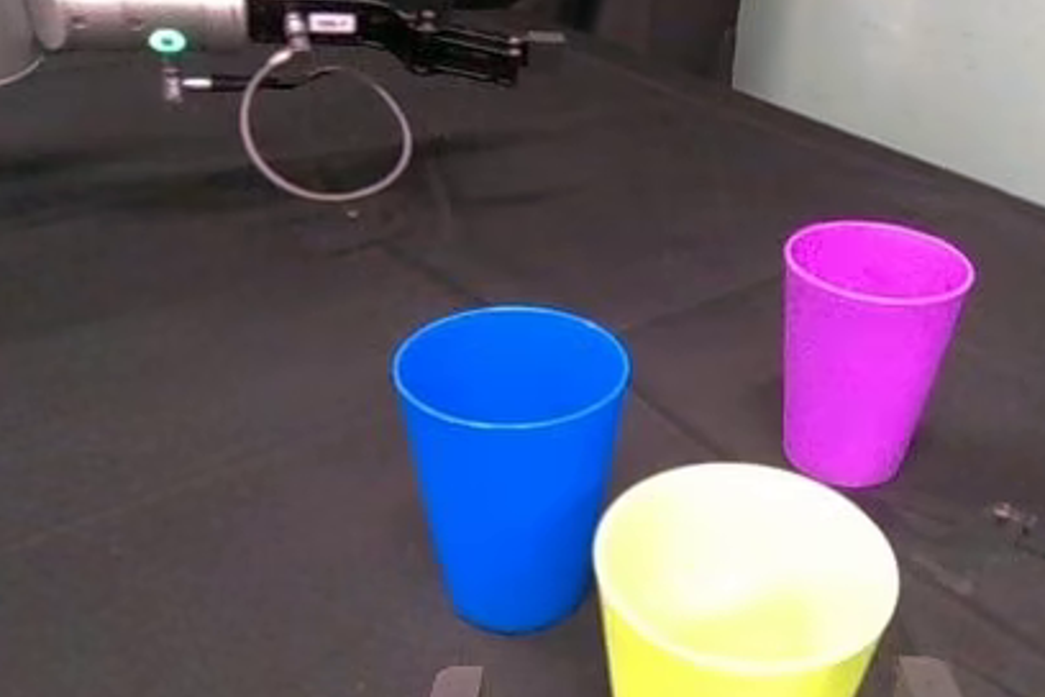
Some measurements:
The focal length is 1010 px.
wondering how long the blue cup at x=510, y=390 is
94 mm
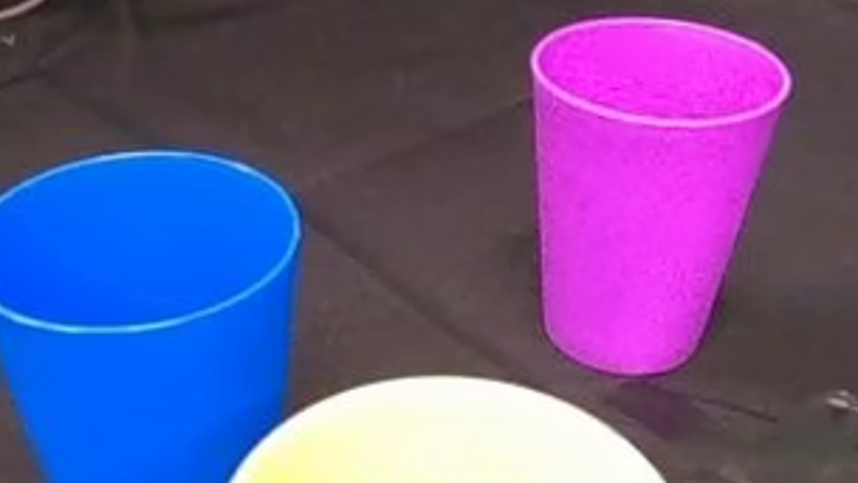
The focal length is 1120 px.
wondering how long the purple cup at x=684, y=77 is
95 mm
